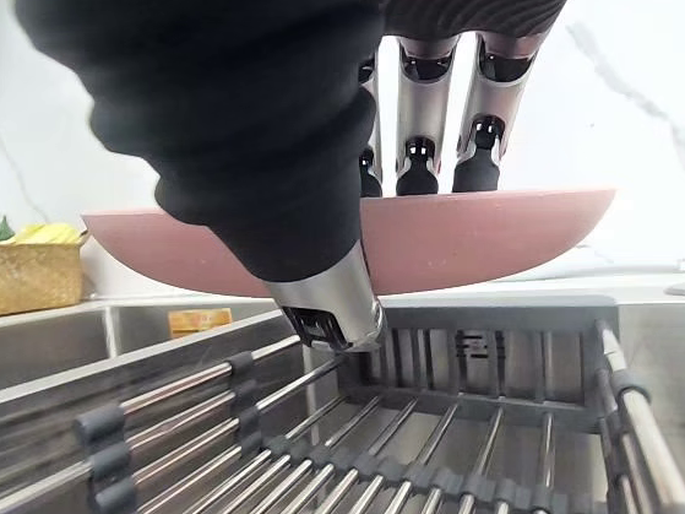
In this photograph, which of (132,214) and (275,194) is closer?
(275,194)

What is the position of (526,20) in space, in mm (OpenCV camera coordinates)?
(34, -44, 72)

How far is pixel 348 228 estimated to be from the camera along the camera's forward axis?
0.08 metres

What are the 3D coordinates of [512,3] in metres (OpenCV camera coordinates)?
(0.030, -0.045, 0.068)

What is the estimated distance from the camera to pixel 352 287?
0.09m

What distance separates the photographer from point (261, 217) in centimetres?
6.3

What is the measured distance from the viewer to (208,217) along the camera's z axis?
0.06 m

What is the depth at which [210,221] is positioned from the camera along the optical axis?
0.208 feet

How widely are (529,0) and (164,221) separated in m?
0.10

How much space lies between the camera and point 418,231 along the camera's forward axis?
3.70 inches

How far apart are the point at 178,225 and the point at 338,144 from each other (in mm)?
64

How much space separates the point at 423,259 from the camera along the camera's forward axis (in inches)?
3.81

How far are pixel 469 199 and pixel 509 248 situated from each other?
18 millimetres

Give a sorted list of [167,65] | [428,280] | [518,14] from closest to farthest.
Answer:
[167,65] → [518,14] → [428,280]

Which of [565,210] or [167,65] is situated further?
[565,210]

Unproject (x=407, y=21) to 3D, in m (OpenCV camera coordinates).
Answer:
(0.012, -0.044, 0.073)

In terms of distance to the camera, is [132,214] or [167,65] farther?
[132,214]

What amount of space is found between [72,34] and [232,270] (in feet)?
0.23

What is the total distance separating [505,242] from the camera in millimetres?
96

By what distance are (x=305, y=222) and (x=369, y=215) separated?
0.095ft

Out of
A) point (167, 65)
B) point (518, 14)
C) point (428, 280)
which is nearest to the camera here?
point (167, 65)

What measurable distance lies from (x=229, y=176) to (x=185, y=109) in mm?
11

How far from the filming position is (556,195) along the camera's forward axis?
95 mm
